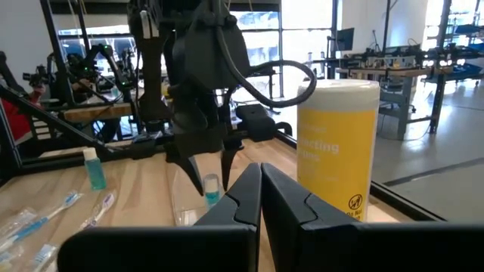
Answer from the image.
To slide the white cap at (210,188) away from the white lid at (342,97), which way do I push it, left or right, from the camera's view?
left
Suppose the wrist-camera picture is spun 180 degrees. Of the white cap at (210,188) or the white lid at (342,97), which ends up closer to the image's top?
the white cap
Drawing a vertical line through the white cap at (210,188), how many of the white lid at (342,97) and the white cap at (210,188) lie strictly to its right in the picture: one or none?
one
